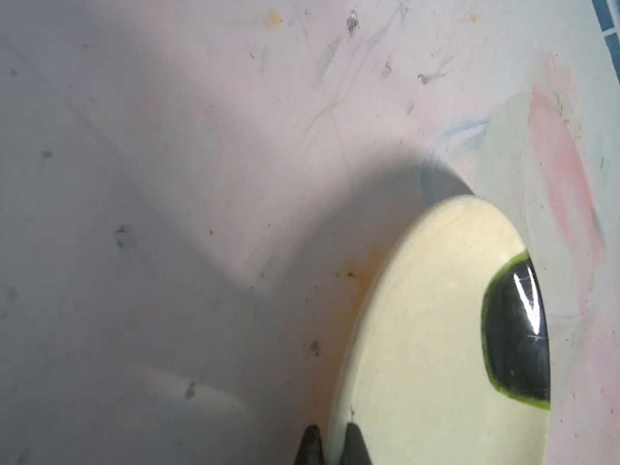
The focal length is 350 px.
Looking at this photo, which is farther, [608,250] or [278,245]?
[608,250]

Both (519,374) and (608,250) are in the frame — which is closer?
(519,374)

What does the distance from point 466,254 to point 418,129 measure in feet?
0.17

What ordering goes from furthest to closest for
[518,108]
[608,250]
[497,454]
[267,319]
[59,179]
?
1. [608,250]
2. [518,108]
3. [497,454]
4. [267,319]
5. [59,179]

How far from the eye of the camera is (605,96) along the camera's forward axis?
1.054ft

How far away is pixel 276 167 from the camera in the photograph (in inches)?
4.05

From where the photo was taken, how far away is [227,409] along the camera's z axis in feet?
0.30

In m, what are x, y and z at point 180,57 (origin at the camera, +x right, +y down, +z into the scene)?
(-0.031, -0.040, 0.089)

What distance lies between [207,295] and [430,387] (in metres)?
0.09

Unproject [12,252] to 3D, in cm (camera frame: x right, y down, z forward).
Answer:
(-5.5, 0.3, 6.9)

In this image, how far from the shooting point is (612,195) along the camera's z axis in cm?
32.7

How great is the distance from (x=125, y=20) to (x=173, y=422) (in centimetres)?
8.6

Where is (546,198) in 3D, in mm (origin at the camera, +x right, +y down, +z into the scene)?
(158, -20, 226)

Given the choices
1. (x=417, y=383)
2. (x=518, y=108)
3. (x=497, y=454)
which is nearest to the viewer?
(x=417, y=383)

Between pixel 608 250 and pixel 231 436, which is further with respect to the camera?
pixel 608 250

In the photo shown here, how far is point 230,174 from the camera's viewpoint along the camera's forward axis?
0.10m

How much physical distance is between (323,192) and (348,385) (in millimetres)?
54

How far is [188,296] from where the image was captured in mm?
86

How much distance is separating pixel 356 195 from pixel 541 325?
0.12 meters

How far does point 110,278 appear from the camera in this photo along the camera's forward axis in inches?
3.05

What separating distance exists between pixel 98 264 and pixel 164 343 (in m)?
0.02

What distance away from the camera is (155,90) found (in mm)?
85

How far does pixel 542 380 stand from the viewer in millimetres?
163
